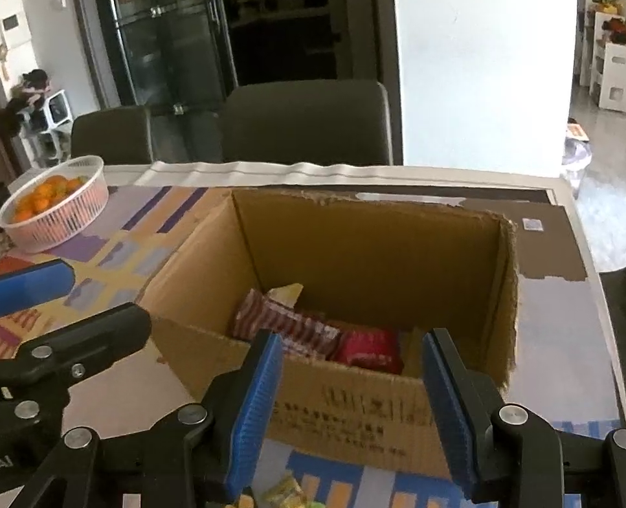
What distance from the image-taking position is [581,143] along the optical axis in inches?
62.93

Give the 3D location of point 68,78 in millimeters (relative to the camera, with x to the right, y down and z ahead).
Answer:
(-1377, -930, 1748)

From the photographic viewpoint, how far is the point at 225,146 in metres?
0.855

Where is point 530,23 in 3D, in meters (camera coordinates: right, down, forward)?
(0.669, -0.721, 0.959)

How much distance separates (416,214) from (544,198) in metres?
0.359

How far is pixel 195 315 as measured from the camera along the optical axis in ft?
1.017

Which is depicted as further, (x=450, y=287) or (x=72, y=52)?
(x=72, y=52)

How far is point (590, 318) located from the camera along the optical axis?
33.9 cm

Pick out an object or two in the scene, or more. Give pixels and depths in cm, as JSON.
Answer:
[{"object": "red packet", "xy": [369, 347], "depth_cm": 33.5}]

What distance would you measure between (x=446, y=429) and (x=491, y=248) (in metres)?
0.222

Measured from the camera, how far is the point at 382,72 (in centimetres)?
125.1

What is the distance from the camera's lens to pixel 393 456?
9.71 inches

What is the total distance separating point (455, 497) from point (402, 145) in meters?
1.309

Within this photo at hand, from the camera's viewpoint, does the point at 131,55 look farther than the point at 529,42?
Yes

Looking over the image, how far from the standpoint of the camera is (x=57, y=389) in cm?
9.7

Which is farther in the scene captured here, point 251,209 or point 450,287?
point 251,209

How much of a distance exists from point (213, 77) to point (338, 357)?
1.651 m

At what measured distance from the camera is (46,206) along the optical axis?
605 millimetres
